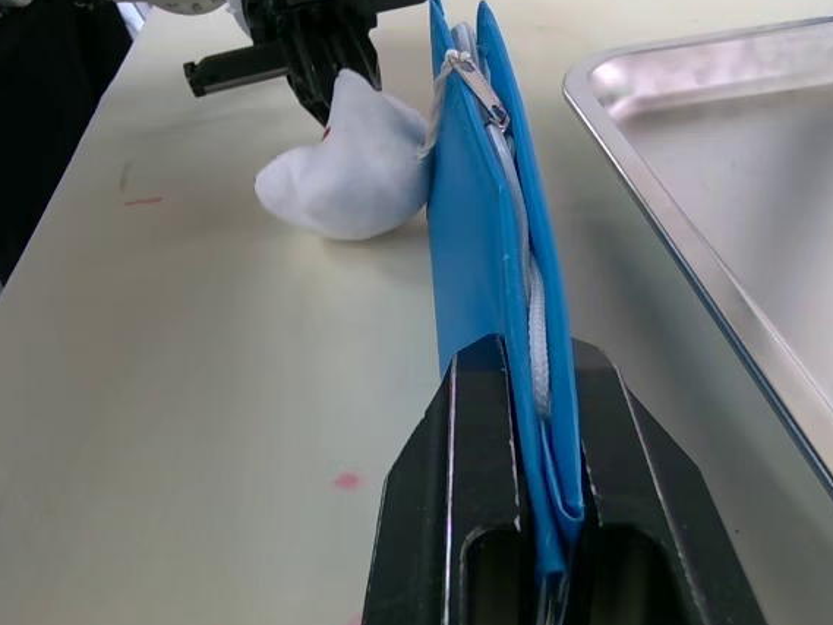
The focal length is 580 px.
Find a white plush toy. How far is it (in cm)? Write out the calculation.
Location: (355, 186)
Edges: (310, 228), (407, 107)
Span in the image = sqrt((407 - 310)**2 + (228 - 107)**2) = 155 px
True span ~ 5.2 cm
Distance from the camera = focal length * true span / span in the image = 580 * 5.2 / 155 = 19.5 cm
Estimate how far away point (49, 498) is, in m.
0.154
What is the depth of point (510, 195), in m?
0.091
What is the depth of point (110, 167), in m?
0.287
